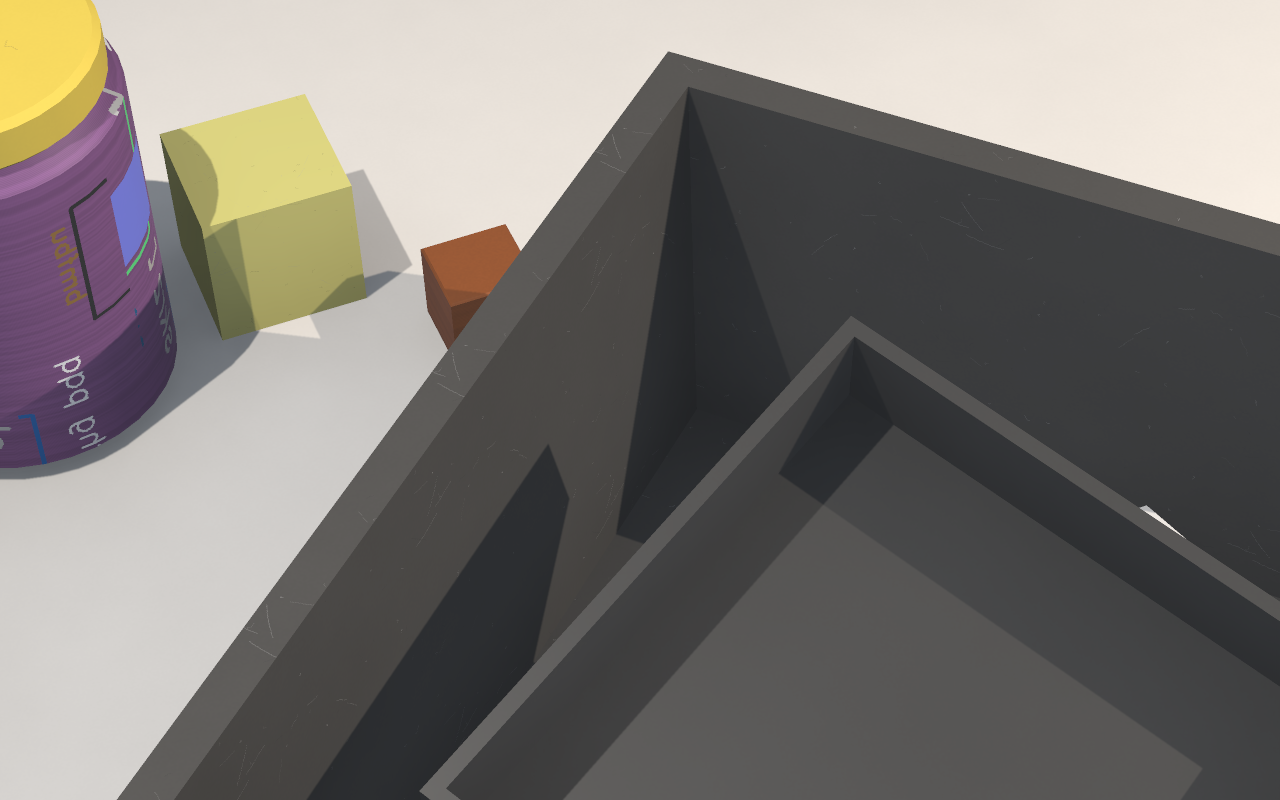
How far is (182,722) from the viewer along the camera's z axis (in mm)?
623

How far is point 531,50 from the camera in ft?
3.150

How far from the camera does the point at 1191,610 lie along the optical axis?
686 mm

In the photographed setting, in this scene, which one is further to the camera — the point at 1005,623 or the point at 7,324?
the point at 7,324

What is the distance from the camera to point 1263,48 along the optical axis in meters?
0.949

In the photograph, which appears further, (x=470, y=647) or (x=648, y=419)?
(x=648, y=419)

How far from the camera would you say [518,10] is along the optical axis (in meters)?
0.974

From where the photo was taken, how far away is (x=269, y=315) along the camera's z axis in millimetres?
873

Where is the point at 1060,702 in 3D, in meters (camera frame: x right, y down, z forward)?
(0.095, 0.069, 0.683)

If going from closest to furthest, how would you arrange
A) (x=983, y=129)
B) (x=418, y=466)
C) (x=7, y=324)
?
(x=418, y=466) → (x=7, y=324) → (x=983, y=129)

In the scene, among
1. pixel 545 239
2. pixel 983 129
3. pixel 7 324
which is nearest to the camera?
pixel 545 239

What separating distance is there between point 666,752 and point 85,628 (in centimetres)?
19.5

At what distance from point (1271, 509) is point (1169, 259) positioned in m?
0.082

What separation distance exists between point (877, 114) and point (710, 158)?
4.8 centimetres

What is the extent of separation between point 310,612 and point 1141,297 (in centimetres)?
22.6

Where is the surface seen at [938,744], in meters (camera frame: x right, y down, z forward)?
(0.067, 0.077, 0.678)

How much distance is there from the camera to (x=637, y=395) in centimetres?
79.4

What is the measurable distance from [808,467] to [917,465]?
26 millimetres

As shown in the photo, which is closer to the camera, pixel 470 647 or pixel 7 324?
pixel 470 647

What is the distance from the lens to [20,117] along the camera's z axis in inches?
29.79

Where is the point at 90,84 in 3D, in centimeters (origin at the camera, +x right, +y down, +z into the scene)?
(-14.1, -8.1, 77.3)

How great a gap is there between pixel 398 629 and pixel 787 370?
0.168 meters

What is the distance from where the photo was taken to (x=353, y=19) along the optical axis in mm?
974
